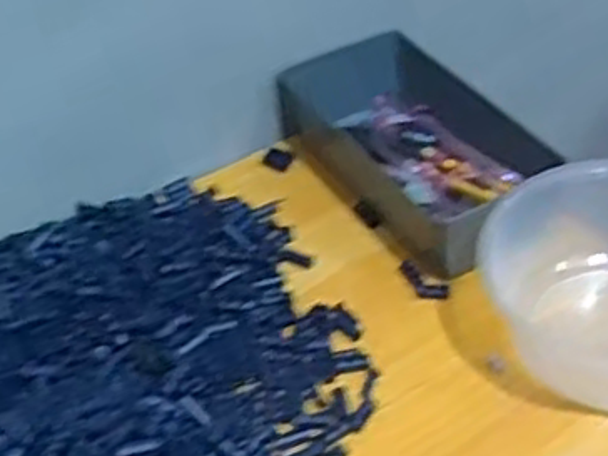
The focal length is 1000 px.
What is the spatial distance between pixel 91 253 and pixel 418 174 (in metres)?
0.195

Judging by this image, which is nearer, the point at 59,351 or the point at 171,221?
the point at 59,351

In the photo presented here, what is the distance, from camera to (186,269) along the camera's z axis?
0.552 m

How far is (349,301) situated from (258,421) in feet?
0.299

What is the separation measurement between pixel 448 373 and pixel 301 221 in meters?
0.145

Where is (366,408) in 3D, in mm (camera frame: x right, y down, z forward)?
(30, 88, 483)

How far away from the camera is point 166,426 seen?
464mm

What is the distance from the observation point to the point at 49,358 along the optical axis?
51.4 cm

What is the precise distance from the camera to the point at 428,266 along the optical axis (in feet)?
1.808

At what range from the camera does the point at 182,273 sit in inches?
21.66

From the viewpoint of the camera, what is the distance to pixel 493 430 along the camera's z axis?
470 millimetres

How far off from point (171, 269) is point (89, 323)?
0.174 feet

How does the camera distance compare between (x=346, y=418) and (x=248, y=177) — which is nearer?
(x=346, y=418)

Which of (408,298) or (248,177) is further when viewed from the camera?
(248,177)

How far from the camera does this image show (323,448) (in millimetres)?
470

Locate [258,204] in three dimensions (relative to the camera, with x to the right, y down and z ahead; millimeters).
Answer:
(-27, -14, 609)

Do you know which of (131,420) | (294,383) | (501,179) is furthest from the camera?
(501,179)

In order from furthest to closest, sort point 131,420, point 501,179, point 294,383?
point 501,179, point 294,383, point 131,420

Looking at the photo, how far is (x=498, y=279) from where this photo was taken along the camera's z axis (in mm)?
472

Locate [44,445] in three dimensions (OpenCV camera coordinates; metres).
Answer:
(-0.112, 0.094, 0.442)

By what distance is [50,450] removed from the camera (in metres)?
0.440

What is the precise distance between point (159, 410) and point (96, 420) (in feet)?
0.113
